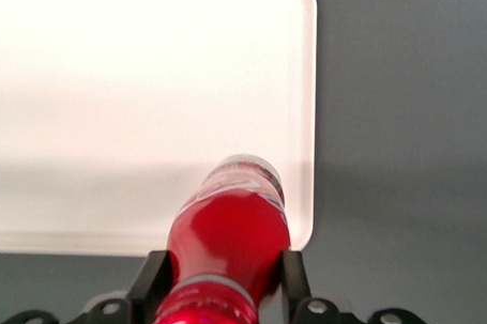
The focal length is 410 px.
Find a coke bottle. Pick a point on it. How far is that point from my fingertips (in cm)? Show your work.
Where the fingertips would meet: at (220, 272), depth: about 15.5 cm
Coke bottle: at (227, 242), depth: about 14.6 cm
Forward = object depth - fingertip depth = 14.6 - 15.5 = -0.9 cm
Right of the fingertips: about 0.3 cm
Down from the fingertips: about -1.4 cm
Distance = sqrt(forward^2 + right^2 + down^2) = sqrt((-0.9)^2 + 0.3^2 + (-1.4)^2) = 1.7 cm
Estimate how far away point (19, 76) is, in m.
0.393
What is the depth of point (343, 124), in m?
0.386
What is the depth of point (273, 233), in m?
0.160
